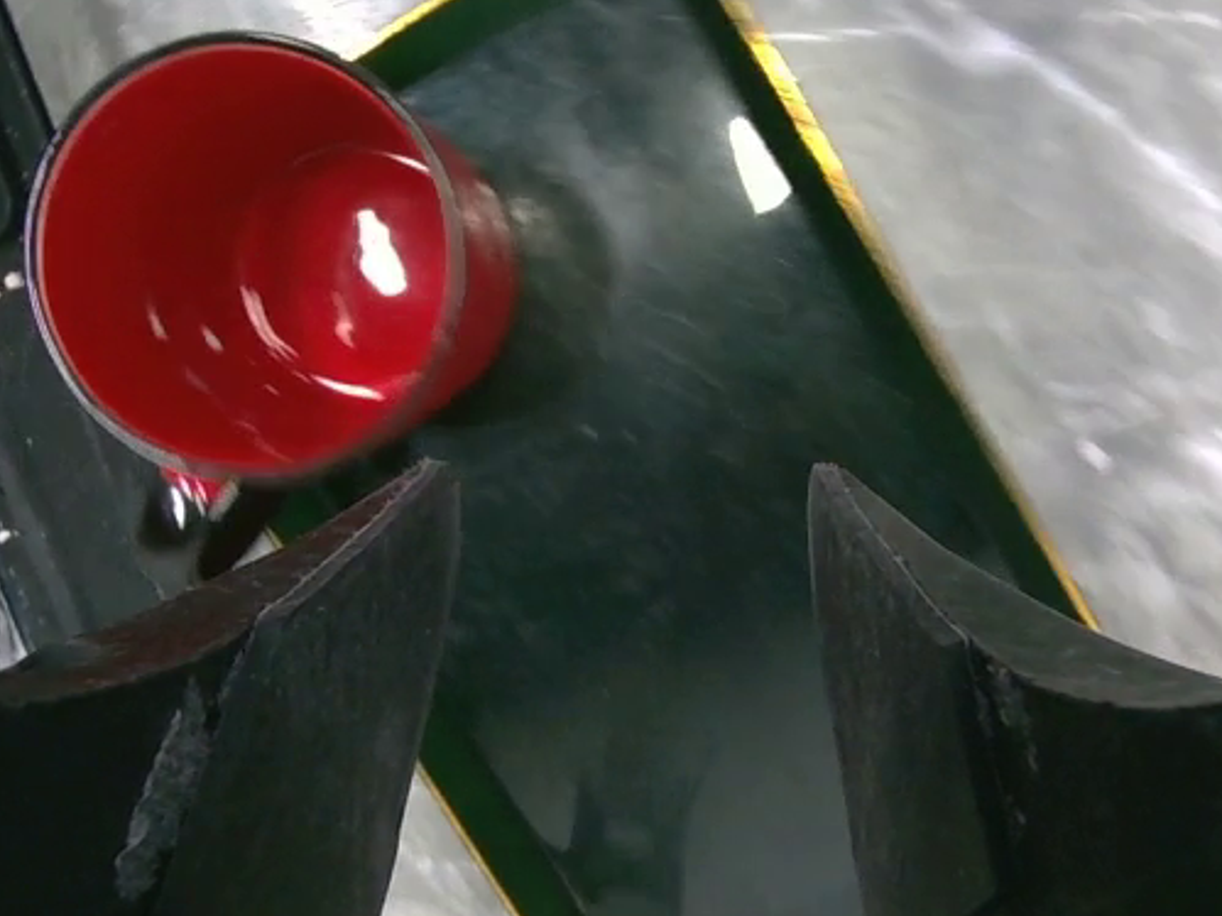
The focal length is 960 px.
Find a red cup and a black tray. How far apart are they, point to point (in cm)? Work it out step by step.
Red cup: at (273, 265), depth ≈ 26.6 cm
Black tray: at (633, 755), depth ≈ 28.8 cm
Difference in the image plane ≈ 17.5 cm
Depth difference = 28.8 - 26.6 = 2.2 cm
Straight-line distance = √(difference in the image plane² + depth difference²) = √(17.5² + 2.2²) = 17.6 cm
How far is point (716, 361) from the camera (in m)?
0.278
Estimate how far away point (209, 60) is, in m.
0.189
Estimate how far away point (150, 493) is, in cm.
28.3
